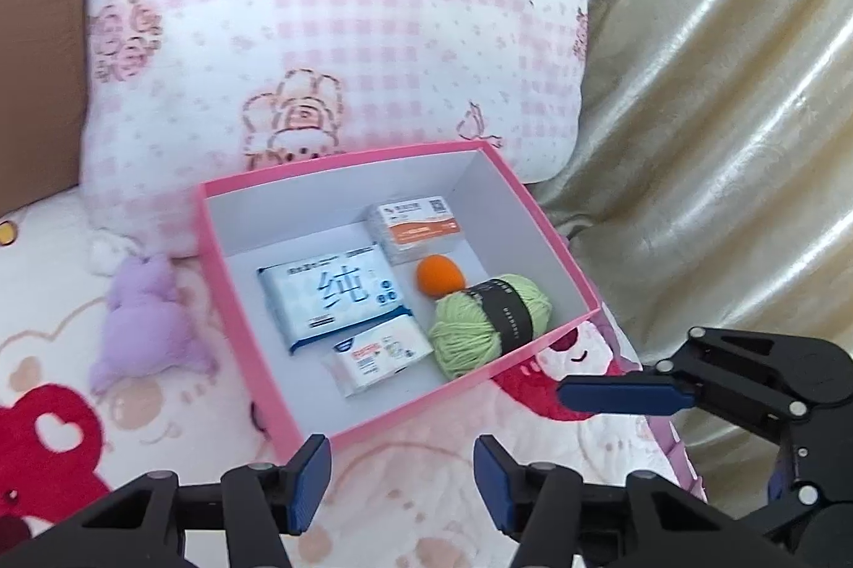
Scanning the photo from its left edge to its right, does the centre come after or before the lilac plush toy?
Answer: After
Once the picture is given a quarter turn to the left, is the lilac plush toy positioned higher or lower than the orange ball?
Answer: Lower
